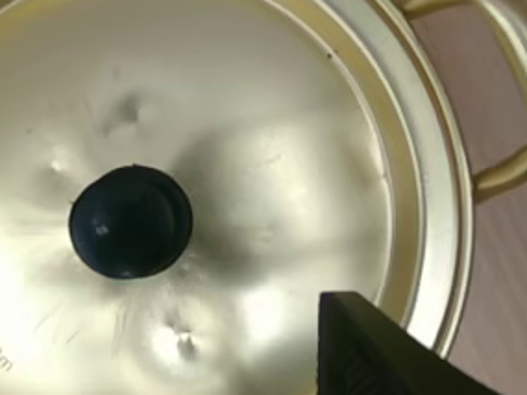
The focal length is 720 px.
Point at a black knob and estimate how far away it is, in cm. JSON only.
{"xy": [130, 220], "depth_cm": 15.9}
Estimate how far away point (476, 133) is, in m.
0.248
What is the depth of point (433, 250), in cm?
17.8
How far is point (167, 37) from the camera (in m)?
0.190
